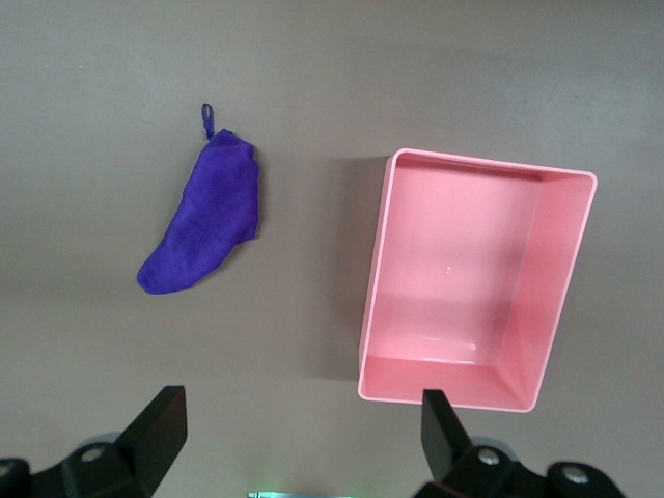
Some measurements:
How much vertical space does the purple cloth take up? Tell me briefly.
The purple cloth stands 51 mm high.
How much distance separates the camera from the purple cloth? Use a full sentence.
The camera sees the purple cloth at a depth of 516 mm.
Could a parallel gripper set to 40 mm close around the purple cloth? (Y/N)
N
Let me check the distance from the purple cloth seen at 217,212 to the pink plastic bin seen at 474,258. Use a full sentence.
Going straight from the purple cloth seen at 217,212 to the pink plastic bin seen at 474,258 covers 365 mm.
